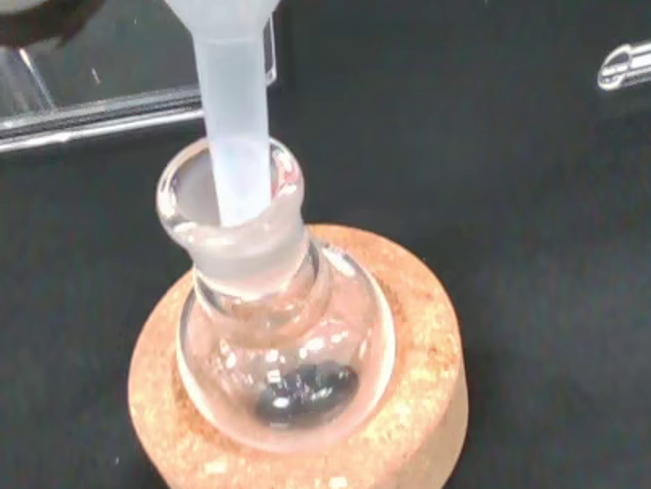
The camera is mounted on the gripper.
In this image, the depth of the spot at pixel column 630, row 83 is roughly 12 inches.
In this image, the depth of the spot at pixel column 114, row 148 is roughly 13 inches.
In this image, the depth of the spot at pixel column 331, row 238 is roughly 10 inches.
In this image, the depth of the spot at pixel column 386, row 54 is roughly 13 inches.
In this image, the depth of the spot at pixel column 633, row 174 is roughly 11 inches.
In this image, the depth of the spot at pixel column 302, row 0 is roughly 14 inches.
